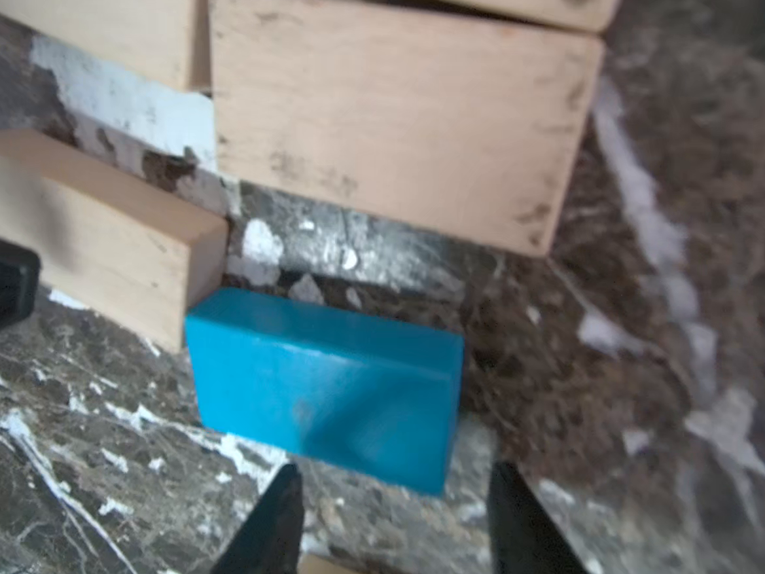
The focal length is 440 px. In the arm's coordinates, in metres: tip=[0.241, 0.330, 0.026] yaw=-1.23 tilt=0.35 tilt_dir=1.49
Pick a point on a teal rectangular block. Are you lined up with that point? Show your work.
Teal rectangular block: pixel (322, 389)
Going straight down, the gripper lands at: (395, 491)
Error right in the image ~ -0.015 m
Error up in the image ~ 0.022 m
Image right, in the arm's axes = (cos(yaw), sin(yaw)) = (cos(-1.23), sin(-1.23)) = (0.334, -0.942)
Image up, in the arm's axes = (-sin(yaw), cos(yaw)) = (0.942, 0.334)
Move = error right * image right + error up * image up = -0.015 * (0.334, -0.942) + 0.022 * (0.942, 0.334) = (0.016, 0.021) m
Target = tip + move = (0.241, 0.330) + (0.016, 0.021) = (0.257, 0.351) m
Length of the move = sqrt(0.016**2 + 0.021**2) = 0.026 m
Lined up (within 0.02 m)? 0.026 >= 0.02, so no
